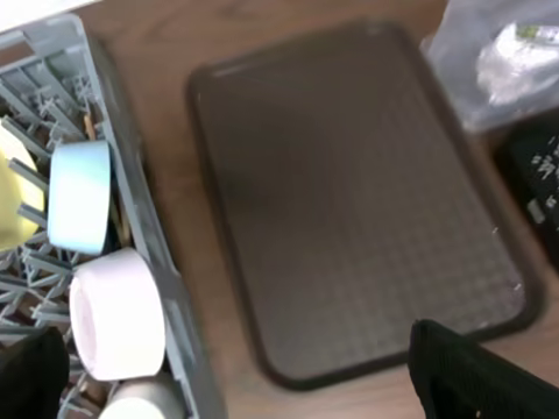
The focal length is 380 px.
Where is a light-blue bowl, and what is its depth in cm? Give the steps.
Position in the image: (82, 167)
Opposite edges: (75, 251), (83, 143)
Apparent span = √((83 − 75)² + (251 − 143)²) = 108 px
Actual span ≈ 10.2 cm
Distance from the camera = focal length × actual span ÷ apparent span = 380 × 10.2 ÷ 108 = 35.9 cm
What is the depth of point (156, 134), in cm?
48.7
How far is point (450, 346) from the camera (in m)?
0.078
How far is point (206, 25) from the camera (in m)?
0.532
